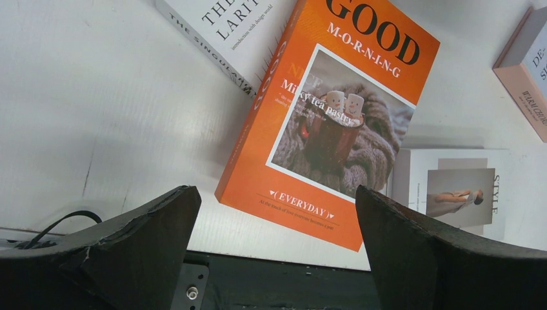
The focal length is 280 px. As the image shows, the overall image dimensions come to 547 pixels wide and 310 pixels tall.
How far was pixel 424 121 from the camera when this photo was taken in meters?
0.448

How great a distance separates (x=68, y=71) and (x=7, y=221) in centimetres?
16.0

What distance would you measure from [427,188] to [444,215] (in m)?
0.057

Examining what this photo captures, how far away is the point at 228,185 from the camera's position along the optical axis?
0.872 ft

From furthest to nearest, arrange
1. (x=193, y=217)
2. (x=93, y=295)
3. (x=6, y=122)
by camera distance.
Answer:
(x=6, y=122)
(x=193, y=217)
(x=93, y=295)

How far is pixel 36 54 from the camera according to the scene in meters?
0.270

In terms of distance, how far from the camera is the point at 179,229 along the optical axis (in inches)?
5.01

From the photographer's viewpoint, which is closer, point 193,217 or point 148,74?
point 193,217

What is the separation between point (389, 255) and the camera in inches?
4.11

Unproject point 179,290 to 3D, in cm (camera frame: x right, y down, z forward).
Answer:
(-11.7, 15.7, 33.1)

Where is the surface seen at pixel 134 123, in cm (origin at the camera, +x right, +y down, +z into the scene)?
(-15.6, -3.9, 30.4)

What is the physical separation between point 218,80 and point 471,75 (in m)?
0.433

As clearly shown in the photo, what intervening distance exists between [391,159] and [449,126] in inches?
8.70

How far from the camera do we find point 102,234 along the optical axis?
0.083m

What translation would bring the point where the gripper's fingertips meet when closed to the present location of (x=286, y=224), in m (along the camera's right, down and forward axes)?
(0.011, 0.049, 0.138)

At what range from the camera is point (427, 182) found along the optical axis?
0.403 metres

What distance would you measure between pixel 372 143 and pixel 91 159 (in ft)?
1.000

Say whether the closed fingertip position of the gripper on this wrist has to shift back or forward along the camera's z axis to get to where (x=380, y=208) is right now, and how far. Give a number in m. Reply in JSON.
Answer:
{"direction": "back", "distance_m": 0.036}

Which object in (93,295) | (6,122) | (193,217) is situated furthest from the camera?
(6,122)

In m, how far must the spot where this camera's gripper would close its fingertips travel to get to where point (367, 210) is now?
0.048

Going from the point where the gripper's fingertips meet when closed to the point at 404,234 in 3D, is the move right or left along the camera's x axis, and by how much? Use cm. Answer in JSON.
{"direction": "right", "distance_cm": 4.3}

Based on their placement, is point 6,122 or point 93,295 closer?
point 93,295

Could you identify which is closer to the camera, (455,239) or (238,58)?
(455,239)

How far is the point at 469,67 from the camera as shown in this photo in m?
0.473

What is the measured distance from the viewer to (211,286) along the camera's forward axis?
13.77 inches

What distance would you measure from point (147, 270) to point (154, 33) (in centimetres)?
28.6

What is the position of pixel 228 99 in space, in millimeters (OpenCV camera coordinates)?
(-59, -71, 337)
